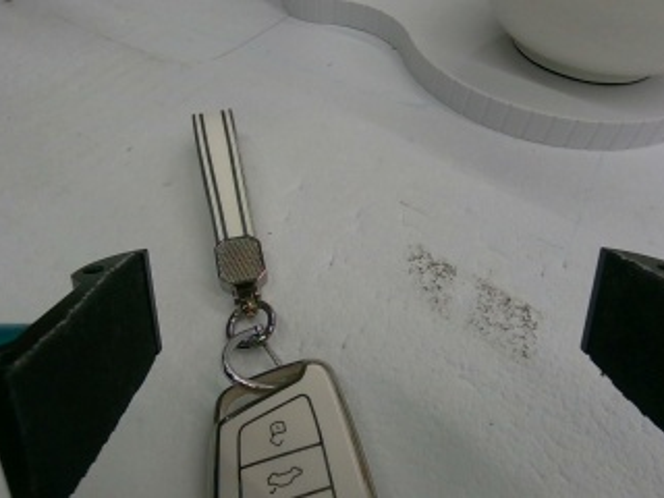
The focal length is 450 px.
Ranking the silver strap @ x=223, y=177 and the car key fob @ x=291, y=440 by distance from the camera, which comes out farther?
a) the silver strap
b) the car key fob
a) the silver strap
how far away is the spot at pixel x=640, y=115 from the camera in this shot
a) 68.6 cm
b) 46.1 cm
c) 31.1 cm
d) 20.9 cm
d) 20.9 cm
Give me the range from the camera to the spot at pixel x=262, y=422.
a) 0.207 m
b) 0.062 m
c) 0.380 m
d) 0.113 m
d) 0.113 m
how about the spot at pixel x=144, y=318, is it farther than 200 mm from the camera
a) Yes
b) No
b) No
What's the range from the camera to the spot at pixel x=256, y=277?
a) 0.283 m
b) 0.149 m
b) 0.149 m
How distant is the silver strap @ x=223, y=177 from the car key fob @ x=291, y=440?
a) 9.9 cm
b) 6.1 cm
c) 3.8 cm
a) 9.9 cm
